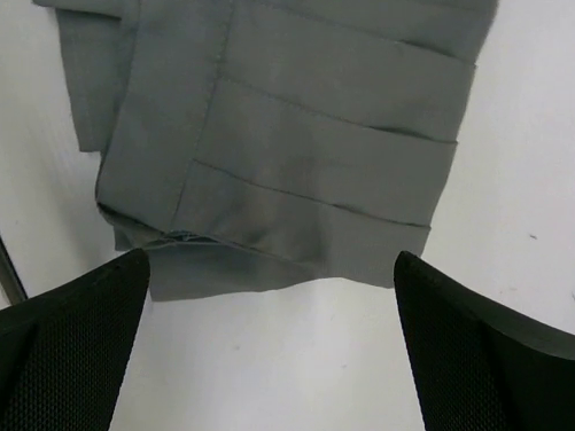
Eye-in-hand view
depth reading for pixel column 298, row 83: 22.9 cm
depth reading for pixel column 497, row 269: 33.4 cm
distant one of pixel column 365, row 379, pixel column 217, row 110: Pixel column 365, row 379
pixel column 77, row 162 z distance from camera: 24.2 cm
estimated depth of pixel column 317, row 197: 25.4 cm
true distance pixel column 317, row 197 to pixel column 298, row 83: 6.4 cm
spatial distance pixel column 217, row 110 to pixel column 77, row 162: 8.5 cm
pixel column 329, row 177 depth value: 25.1 cm
